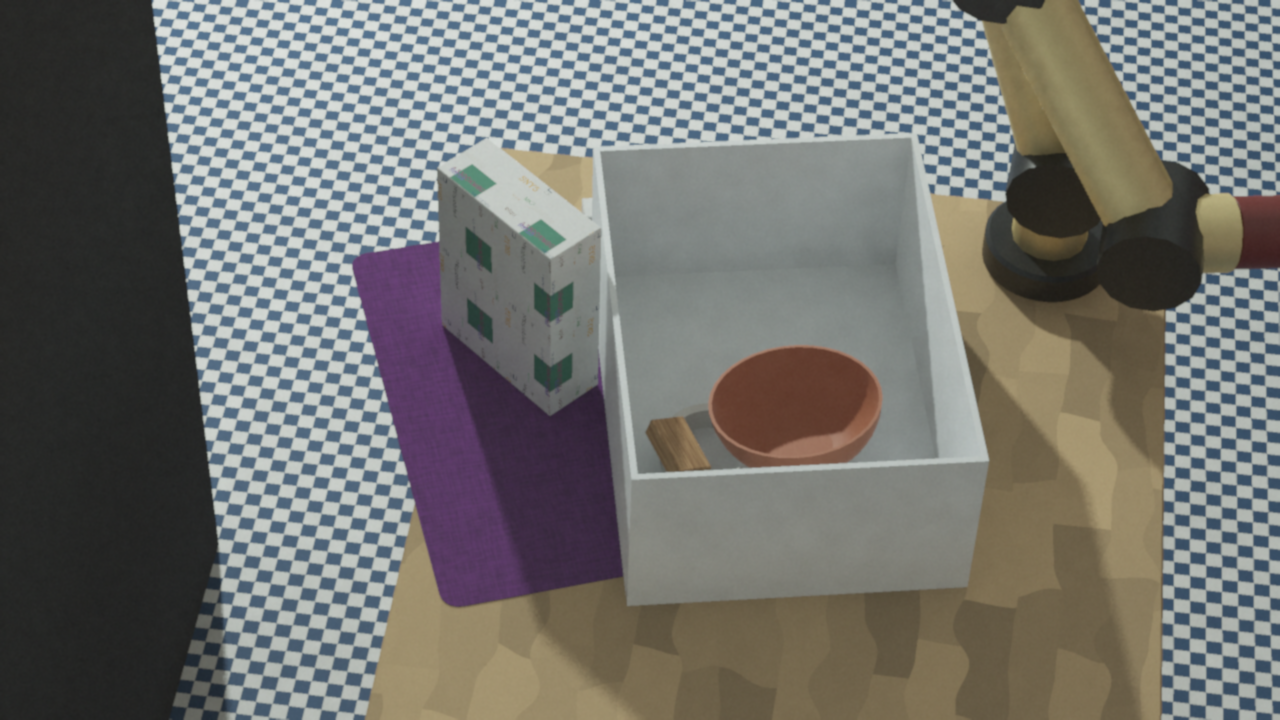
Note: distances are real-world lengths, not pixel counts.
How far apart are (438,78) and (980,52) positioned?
0.753 metres

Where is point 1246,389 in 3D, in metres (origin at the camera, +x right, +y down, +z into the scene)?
(0.759, 0.037, 3.757)

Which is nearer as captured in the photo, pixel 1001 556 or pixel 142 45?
pixel 1001 556

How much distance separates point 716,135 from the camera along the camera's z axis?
13.270ft

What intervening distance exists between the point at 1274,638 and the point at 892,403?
36.36 inches

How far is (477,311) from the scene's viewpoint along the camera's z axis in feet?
9.056

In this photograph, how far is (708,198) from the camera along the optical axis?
9.213 ft

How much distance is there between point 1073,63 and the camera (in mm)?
2636

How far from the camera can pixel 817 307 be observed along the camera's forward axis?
2.854m

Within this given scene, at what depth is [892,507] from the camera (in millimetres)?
2543

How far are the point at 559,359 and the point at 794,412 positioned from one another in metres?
0.219

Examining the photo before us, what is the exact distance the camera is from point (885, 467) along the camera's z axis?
8.212ft

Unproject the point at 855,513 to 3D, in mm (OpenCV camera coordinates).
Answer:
(183, 130, 2544)

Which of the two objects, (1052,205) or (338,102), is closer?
(1052,205)

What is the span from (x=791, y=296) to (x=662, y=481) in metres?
0.425

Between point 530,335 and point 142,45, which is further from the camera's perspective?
point 142,45

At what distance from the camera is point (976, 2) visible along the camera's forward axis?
103.63 inches
